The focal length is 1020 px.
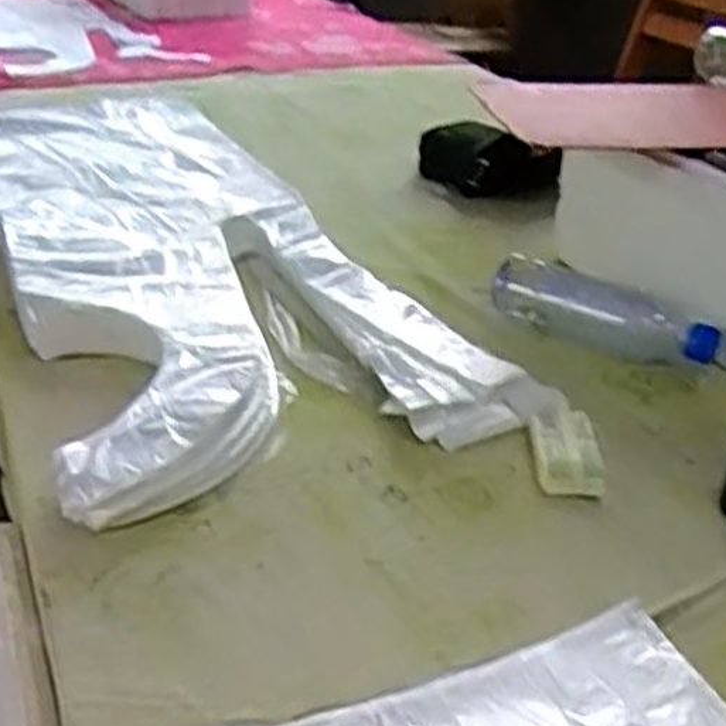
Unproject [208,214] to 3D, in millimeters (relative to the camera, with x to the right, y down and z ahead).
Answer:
(-164, -158, 1086)

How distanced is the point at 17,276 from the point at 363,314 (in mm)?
312

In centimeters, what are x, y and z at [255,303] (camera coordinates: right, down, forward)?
(-10.3, -5.7, 97.4)

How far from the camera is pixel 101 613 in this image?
616mm

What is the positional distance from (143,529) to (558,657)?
28.1 centimetres

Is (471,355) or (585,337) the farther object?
(585,337)

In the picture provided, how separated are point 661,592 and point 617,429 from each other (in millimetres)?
191

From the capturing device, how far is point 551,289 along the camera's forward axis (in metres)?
0.95

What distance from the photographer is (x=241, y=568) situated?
0.65 m

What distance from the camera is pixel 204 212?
1084 mm

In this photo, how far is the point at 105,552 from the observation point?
652 millimetres

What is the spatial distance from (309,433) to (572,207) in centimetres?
46.2

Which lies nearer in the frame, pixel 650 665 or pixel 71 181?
pixel 650 665

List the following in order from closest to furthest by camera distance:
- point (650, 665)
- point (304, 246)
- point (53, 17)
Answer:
point (650, 665) → point (304, 246) → point (53, 17)

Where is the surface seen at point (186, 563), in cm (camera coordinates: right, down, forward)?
(-11.2, 12.8, 65.0)

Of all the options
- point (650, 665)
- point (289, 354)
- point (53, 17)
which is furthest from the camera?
point (53, 17)

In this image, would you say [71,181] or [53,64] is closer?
[71,181]

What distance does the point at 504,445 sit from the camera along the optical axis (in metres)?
0.76

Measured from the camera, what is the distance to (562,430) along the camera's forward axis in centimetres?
74.6

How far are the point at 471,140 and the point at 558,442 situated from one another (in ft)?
2.19

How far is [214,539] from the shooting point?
2.190ft

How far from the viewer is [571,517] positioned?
0.69m

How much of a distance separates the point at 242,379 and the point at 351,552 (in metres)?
0.18
